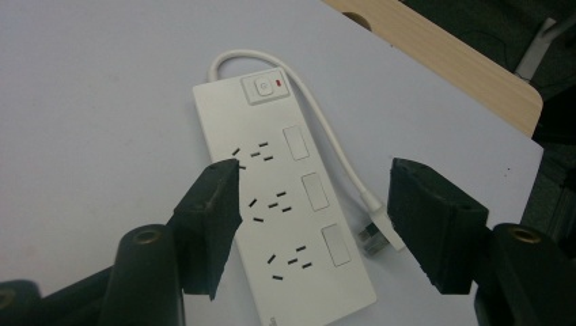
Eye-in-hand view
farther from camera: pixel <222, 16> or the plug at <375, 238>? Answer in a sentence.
In terms of distance to the camera, between pixel <222, 16> and the plug at <375, 238> the larger belongs to pixel <222, 16>.

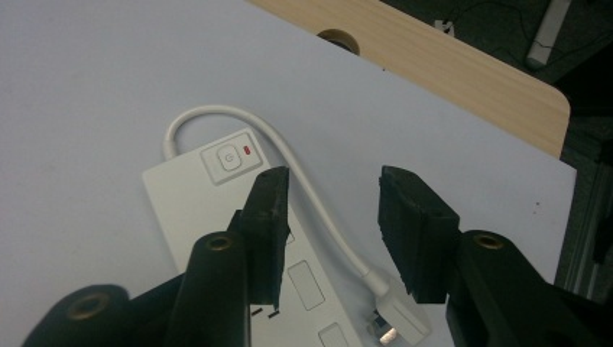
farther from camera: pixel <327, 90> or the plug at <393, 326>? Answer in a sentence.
In terms of distance to the camera, between pixel <327, 90> and the plug at <393, 326> the larger belongs to pixel <327, 90>.

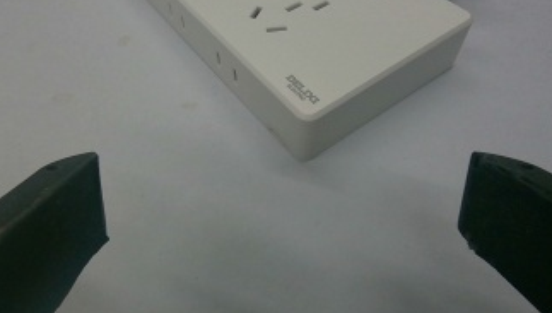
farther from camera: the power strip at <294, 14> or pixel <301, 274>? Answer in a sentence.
In terms of distance to the camera, between the power strip at <294, 14> and pixel <301, 274> the larger belongs to the power strip at <294, 14>.

